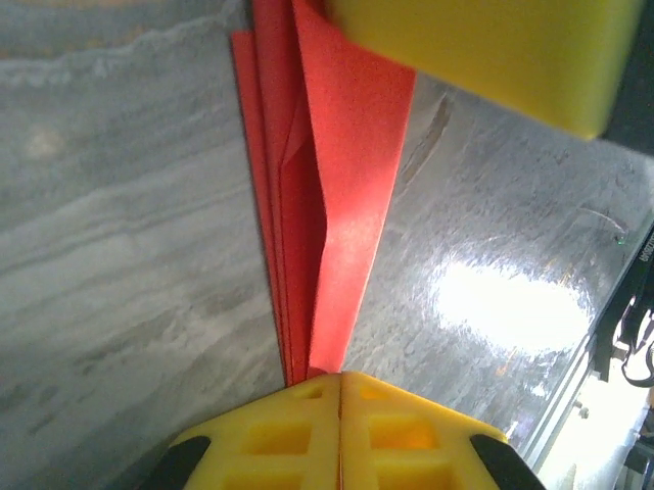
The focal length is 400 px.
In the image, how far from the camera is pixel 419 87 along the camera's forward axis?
0.09 meters

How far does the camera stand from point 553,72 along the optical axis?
4.1cm

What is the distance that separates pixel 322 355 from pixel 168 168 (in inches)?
1.96

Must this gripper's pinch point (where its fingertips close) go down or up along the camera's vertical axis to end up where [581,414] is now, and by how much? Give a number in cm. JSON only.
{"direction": "down", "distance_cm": 9.8}

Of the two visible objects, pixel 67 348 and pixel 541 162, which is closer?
pixel 67 348

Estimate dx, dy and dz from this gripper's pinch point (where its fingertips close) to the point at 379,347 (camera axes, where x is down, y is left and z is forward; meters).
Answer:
(-0.009, -0.011, 0.010)

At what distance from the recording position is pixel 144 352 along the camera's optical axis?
0.06 m

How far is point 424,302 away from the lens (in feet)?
0.37

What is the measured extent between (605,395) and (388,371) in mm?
370

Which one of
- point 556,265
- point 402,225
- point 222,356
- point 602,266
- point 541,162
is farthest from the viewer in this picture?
point 602,266

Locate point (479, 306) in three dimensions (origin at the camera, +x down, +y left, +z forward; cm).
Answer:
(2.1, -5.1, 13.8)

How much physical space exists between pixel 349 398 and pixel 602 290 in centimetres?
25.6

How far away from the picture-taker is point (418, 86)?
0.292 ft

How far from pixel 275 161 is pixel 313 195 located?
1.0cm

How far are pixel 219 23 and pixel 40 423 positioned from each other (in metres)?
0.06

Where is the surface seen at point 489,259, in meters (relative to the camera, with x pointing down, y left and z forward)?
(0.005, -0.053, 0.135)

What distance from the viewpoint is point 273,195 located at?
0.224ft

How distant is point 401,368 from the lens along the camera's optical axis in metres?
0.11

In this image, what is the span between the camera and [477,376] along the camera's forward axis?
15.3 cm

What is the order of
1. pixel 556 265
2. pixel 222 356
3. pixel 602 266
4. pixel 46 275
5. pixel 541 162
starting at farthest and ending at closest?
1. pixel 602 266
2. pixel 556 265
3. pixel 541 162
4. pixel 222 356
5. pixel 46 275

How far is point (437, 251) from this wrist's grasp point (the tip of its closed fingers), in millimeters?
47

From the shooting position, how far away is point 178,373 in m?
0.07

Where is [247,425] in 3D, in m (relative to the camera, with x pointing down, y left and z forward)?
(0.031, 0.014, 0.068)

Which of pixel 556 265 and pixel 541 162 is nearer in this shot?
pixel 541 162

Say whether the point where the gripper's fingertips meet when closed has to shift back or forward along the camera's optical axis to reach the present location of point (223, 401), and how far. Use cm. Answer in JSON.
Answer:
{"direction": "back", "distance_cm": 1.9}

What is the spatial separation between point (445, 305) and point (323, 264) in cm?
5.7

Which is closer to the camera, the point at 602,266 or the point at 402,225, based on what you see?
the point at 402,225
